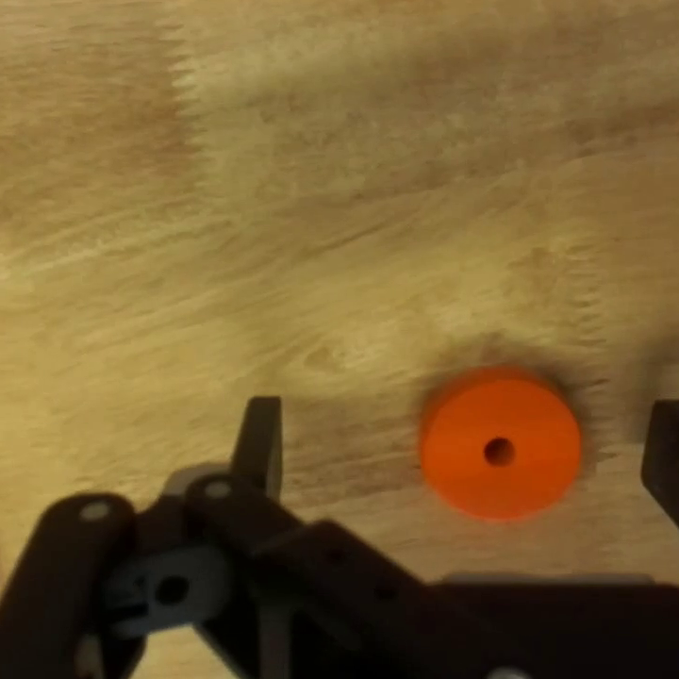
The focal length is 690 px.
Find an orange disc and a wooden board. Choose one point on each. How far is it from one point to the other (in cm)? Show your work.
Orange disc: pixel (500, 446), depth ≈ 16.7 cm
Wooden board: pixel (109, 213), depth ≈ 16.5 cm
Gap in the image plane ≈ 10.9 cm
Depth gap = 16.7 - 16.5 = 0.2 cm
Distance = √(gap in the image plane² + depth gap²) = √(10.9² + 0.2²) = 10.9 cm
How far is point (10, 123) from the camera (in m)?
0.16
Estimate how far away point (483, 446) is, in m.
0.16
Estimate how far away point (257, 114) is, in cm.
15.8
